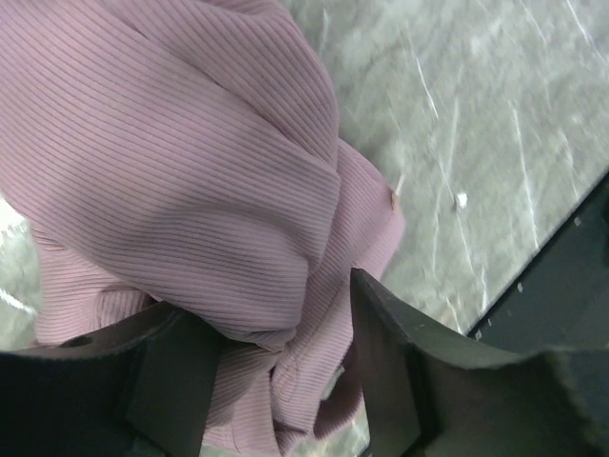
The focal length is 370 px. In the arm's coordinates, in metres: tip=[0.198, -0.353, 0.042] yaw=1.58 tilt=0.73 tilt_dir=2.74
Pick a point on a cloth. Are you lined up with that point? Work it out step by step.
Cloth: at (178, 170)
Spot straight below the gripper: (288, 275)
Gap right in the image ≈ -0.040 m
Gap up in the image ≈ 0.043 m
Image right, in the arm's axes = (cos(yaw), sin(yaw)) = (cos(1.58), sin(1.58)) = (-0.009, 1.000)
Image up, in the arm's axes = (-sin(yaw), cos(yaw)) = (-1.000, -0.009)
Move = gap right × image right + gap up × image up = -0.040 × (-0.009, 1.000) + 0.043 × (-1.000, -0.009) = (-0.043, -0.040) m
Target = tip + move = (0.198, -0.353) + (-0.043, -0.040) = (0.155, -0.393) m
Distance to move = √((-0.043)² + (-0.040)²) = 0.059 m
Lined up (within 0.02 m)? 0.059 ≥ 0.02, so no
